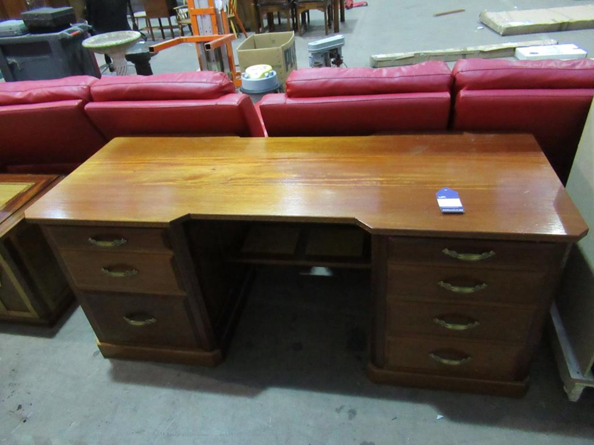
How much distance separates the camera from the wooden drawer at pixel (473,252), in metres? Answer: 1.69
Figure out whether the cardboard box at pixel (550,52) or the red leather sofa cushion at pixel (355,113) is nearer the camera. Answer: red leather sofa cushion
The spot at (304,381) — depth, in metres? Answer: 2.13
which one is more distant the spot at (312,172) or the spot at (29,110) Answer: spot at (29,110)
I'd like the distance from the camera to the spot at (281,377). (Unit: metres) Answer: 2.16
